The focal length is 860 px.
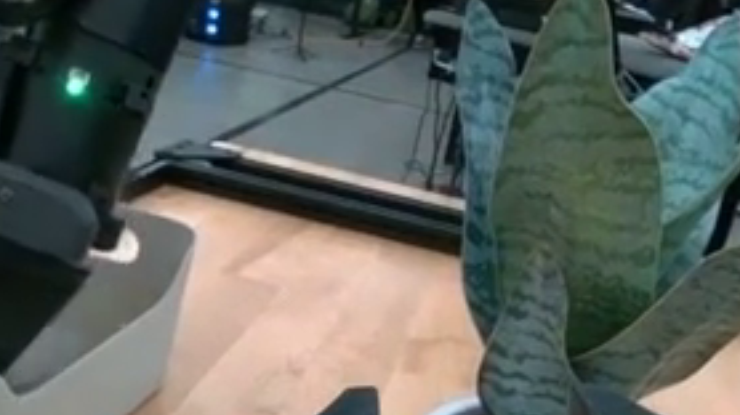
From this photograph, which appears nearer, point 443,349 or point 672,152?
point 672,152

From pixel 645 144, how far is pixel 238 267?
435 millimetres

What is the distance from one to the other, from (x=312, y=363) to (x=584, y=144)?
1.023 feet

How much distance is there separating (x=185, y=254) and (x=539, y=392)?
0.734 feet

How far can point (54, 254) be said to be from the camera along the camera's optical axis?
293 millimetres

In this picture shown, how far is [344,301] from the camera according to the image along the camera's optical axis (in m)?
0.593

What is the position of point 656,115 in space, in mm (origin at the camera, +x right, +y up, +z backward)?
(107, 34, -321)

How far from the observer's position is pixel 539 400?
0.269 m

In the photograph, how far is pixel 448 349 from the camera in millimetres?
548

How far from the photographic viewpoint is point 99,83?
12.52 inches

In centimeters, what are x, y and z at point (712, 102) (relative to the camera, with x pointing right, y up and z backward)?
(12.8, 3.9, -32.1)

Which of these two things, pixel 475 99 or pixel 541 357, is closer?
pixel 541 357

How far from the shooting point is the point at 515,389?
0.897 feet

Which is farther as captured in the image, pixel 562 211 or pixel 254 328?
pixel 254 328

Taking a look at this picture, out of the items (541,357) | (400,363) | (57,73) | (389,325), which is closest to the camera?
(541,357)

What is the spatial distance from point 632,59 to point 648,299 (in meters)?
1.057

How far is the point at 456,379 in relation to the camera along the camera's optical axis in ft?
1.687

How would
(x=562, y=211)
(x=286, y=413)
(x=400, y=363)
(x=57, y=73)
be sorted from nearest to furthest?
1. (x=562, y=211)
2. (x=57, y=73)
3. (x=286, y=413)
4. (x=400, y=363)

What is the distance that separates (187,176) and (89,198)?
1.465 ft

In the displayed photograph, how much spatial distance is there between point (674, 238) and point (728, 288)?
40mm

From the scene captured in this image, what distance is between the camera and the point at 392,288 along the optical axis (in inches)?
24.81

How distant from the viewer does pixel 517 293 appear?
258 mm

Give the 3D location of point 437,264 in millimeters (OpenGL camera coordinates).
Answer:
(55, -47, -698)
